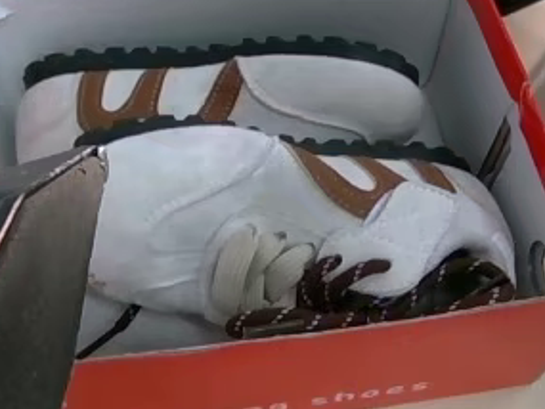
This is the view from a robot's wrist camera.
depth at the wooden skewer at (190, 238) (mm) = Wooden skewer not found.
the surface at (27, 337) camera range (mm) = 77
the surface at (373, 199) camera range (mm) = 248
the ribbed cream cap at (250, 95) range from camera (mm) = Not found.
box in frame = Y.
